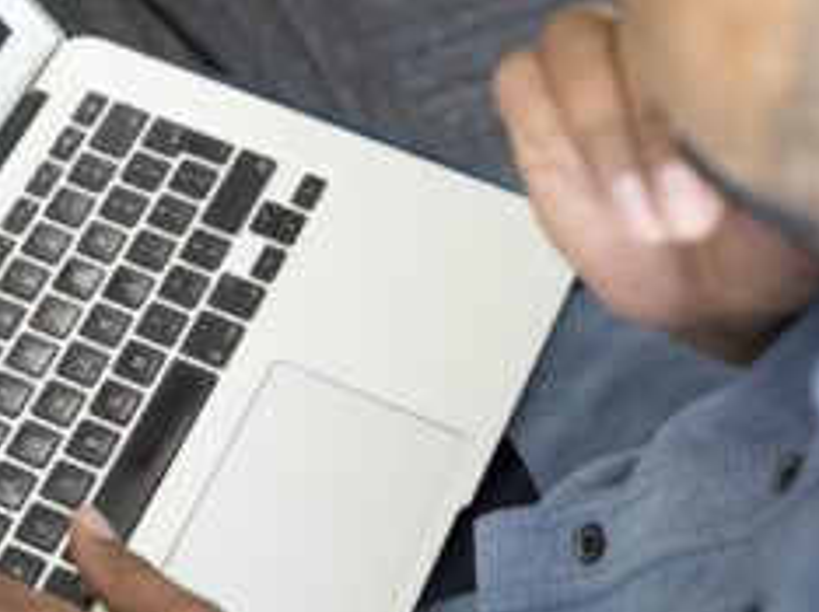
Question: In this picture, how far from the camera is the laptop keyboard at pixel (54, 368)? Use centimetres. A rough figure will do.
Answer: About 120cm.

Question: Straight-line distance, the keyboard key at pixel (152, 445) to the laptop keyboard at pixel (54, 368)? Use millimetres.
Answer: About 56mm apart.

